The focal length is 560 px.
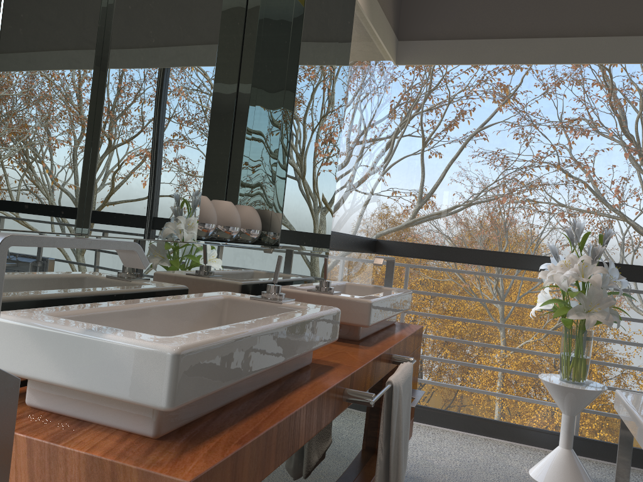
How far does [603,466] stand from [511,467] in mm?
565

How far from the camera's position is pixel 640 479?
2815mm

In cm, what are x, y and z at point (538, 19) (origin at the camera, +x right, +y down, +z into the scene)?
(126, -126, 324)

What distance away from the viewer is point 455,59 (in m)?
3.37

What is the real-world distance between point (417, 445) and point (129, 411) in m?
2.46

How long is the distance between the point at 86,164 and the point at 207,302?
0.44 metres

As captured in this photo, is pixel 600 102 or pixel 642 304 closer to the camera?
pixel 600 102

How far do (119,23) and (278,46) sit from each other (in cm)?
98

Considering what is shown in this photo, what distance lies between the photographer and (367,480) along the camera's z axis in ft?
5.62

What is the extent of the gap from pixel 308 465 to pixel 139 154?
80 cm

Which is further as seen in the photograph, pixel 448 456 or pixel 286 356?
pixel 448 456

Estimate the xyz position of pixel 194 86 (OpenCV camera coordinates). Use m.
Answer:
(-0.32, -0.37, 1.40)

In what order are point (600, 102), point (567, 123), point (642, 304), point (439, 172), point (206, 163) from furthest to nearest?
point (642, 304) → point (567, 123) → point (439, 172) → point (600, 102) → point (206, 163)

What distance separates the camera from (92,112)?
1104mm

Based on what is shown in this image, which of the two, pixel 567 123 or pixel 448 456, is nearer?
pixel 448 456

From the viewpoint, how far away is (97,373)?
30.7 inches

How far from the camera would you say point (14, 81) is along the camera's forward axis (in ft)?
3.05

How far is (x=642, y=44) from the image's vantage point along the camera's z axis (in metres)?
3.04

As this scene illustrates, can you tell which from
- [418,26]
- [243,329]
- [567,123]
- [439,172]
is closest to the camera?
[243,329]

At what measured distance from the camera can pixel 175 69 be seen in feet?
4.32

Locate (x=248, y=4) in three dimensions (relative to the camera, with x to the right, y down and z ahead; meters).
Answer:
(-0.27, -0.87, 2.08)

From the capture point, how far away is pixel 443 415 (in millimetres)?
3331

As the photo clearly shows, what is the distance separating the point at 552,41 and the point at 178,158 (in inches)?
104
